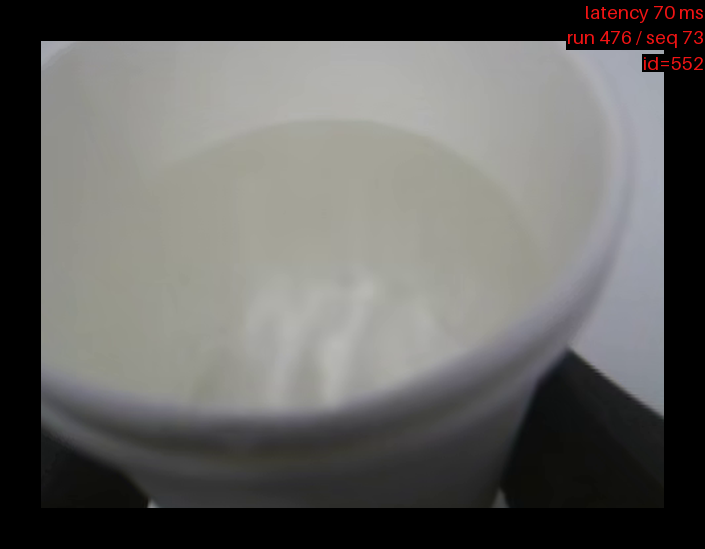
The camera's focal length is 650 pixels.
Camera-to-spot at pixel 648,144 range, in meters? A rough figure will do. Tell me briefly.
About 0.21 m from the camera.

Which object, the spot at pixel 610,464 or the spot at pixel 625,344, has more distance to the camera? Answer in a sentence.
The spot at pixel 625,344 sits farther back.

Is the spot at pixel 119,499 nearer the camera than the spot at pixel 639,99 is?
Yes

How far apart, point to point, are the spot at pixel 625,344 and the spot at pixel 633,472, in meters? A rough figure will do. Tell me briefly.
0.09 m

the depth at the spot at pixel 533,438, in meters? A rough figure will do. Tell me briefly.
Somewhere near 0.10 m.

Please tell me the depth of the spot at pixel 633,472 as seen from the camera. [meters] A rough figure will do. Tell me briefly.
Somewhere near 0.08 m.

